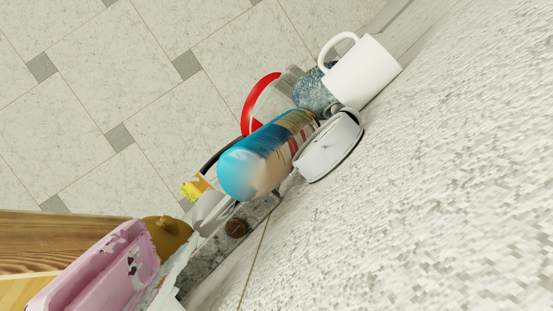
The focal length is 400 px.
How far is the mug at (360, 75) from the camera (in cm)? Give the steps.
Opposite edges: (329, 40), (379, 92)
Real span ≈ 10.6 cm
Span in the image = √((379 − 329)² + (92 − 40)²) = 72 px
Distance from the camera = focal length × real span ÷ span in the image = 400 × 10.6 ÷ 72 = 58.9 cm
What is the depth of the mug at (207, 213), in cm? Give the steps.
Opposite edges: (229, 196), (199, 235)
Real span ≈ 10.0 cm
Span in the image = √((229 − 199)² + (235 − 196)²) = 49 px
Distance from the camera = focal length × real span ÷ span in the image = 400 × 10.0 ÷ 49 = 81.6 cm
